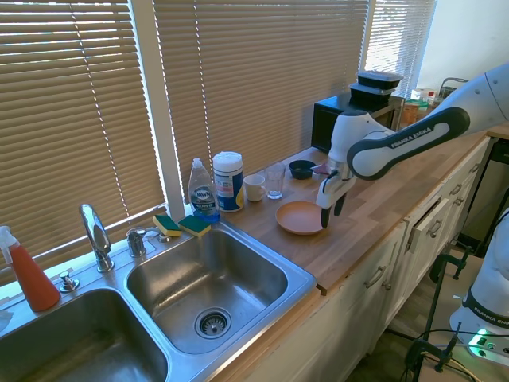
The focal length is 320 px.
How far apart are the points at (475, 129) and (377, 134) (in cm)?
20.2
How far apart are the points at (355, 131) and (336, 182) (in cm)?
14.5
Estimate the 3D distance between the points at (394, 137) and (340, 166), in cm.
19.2
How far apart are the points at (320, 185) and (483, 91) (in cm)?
40.5
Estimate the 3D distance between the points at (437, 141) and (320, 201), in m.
0.326
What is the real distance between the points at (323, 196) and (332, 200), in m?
0.045
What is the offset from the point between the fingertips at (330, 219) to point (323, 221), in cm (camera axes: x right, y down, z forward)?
-3.2, 0.4, -4.1
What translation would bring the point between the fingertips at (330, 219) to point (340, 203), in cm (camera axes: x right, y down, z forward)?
3.3, -5.0, 0.1
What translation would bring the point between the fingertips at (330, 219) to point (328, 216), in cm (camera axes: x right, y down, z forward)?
-1.9, -1.5, -6.1
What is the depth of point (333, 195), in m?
0.891
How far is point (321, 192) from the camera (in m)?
0.871
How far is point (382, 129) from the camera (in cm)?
80.1
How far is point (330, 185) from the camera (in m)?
0.857
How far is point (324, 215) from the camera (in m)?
0.947
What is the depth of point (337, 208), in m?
1.024
